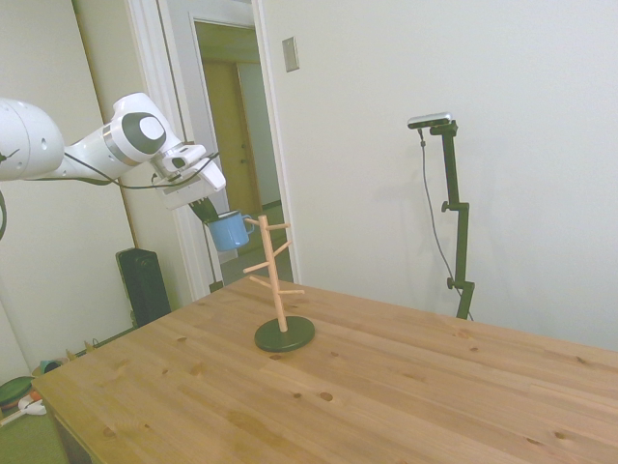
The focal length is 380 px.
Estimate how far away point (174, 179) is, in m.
0.845
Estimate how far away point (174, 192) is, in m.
0.891
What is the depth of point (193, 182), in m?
0.842
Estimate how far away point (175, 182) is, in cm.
87.1
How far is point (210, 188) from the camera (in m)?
0.829
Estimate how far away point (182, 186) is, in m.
0.864
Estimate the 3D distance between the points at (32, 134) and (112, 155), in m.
0.222
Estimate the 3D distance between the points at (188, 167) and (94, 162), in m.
0.175
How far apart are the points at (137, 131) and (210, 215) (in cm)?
25.1
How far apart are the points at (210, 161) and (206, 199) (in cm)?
10.0
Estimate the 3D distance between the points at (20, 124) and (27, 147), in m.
0.029
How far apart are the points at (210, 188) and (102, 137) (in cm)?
22.2
